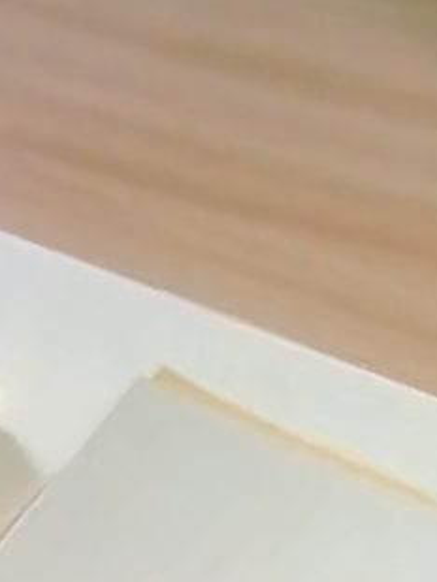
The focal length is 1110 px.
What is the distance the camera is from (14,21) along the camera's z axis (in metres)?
0.885

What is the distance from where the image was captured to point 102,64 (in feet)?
2.741

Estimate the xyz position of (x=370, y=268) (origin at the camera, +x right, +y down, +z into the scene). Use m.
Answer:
(0.090, -0.013, 0.673)

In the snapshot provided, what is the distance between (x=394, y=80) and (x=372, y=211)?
0.531 ft

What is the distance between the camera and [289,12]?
921 mm

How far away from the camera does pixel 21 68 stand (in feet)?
2.697

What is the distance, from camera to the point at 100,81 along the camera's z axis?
0.820 m

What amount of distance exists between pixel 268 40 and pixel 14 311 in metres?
0.398

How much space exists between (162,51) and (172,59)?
14mm

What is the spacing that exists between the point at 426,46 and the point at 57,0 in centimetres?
29.5

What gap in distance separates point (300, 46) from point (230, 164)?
0.565 ft

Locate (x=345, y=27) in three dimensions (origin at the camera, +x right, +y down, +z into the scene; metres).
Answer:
(0.099, -0.205, 0.901)

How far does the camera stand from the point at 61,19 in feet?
2.942

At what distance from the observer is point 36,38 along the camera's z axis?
0.863 metres

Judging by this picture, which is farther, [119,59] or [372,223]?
[119,59]

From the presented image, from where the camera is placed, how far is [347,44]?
880mm

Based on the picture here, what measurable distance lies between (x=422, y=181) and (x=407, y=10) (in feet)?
0.811

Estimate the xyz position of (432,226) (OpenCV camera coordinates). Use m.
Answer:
(0.132, -0.039, 0.704)

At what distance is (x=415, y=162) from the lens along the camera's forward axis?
0.755 meters
